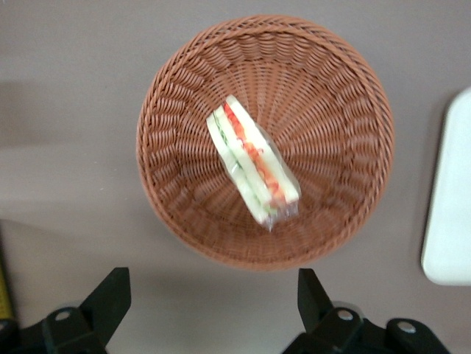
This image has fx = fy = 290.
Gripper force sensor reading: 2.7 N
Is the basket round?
Yes, the basket is round.
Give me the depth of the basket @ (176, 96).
333 mm
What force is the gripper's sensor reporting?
2.7 N
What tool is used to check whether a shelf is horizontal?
A spirit level
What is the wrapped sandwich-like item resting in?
A brown woven basket
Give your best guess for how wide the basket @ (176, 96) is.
287 mm
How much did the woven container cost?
I can't tell its price from the photo.
